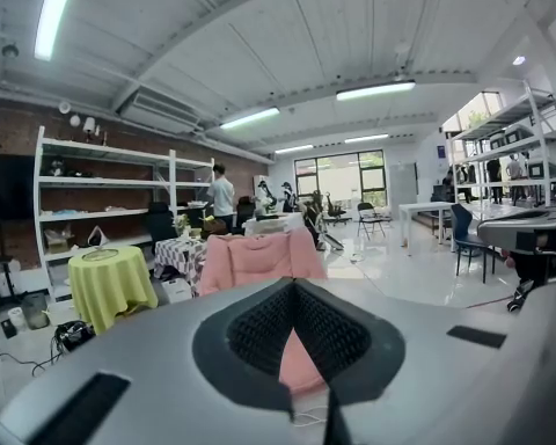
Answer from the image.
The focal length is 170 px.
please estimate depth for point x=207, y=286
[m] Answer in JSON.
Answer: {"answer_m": 0.83}
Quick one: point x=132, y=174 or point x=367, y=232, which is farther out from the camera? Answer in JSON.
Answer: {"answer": "point x=367, y=232"}
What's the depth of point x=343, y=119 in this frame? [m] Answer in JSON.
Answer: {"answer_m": 3.68}
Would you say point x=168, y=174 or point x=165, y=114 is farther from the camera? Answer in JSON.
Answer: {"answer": "point x=168, y=174"}
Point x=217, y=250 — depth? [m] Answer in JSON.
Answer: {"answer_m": 0.99}
